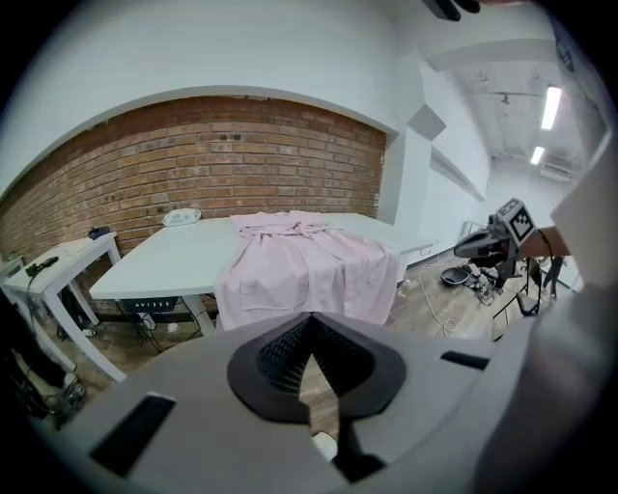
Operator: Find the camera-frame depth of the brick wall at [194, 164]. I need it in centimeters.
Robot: 58.0 cm
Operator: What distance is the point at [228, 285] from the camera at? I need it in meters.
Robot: 0.247 m
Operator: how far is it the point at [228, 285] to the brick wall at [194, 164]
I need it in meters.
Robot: 0.733 m
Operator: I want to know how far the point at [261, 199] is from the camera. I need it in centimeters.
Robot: 79.0 cm
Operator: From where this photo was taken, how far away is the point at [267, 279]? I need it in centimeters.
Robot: 27.4 cm
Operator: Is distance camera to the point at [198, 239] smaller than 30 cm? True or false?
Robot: false
